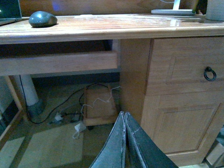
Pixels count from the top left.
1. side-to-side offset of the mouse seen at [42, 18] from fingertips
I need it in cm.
left by 19.8 cm
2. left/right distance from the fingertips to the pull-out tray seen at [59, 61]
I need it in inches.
left by 5.6 in
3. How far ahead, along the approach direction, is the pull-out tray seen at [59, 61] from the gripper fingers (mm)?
255 mm
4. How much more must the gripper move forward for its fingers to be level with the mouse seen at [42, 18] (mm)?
342 mm
